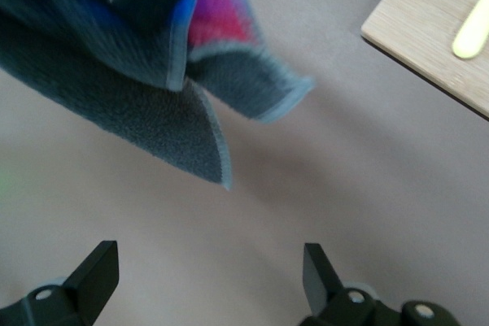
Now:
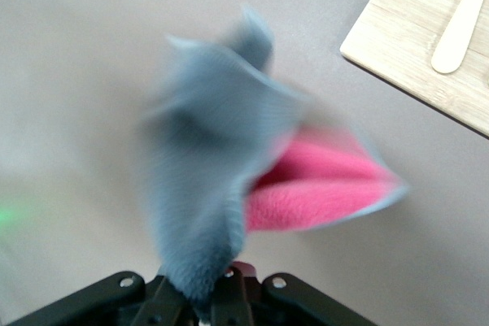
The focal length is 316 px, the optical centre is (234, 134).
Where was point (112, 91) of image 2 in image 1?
hidden
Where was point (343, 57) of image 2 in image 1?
[363, 37]
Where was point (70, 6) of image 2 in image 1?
out of view
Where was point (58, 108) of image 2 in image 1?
hidden
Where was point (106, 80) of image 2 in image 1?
hidden
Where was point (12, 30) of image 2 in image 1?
out of view
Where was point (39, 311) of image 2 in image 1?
on the gripper
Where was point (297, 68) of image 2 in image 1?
[314, 46]
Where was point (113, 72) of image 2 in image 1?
hidden
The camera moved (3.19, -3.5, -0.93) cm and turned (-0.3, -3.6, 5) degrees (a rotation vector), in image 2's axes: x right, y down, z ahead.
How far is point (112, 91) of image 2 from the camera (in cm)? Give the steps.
Match in image 1: hidden, so can't triangulate
Depth by eye: about 46.6 cm
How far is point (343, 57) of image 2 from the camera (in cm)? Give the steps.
Match in image 1: (363, 37)
Lens distortion: small
Without the rotation = (363, 37) rotated by (0.3, 3.6, -5) degrees = (378, 20)
Parallax in y = 20 - 57 = -37 px
Pixels from centre = 20 - 134 = -114 px
Depth = (focal length * move down - pixels from centre * move ahead) / parallax = (316 * (-3.5) - (-114) * (-0.93)) / (-37) = (-1106 - 106.02) / (-37) = -1212.02 / (-37) = 32.8 cm
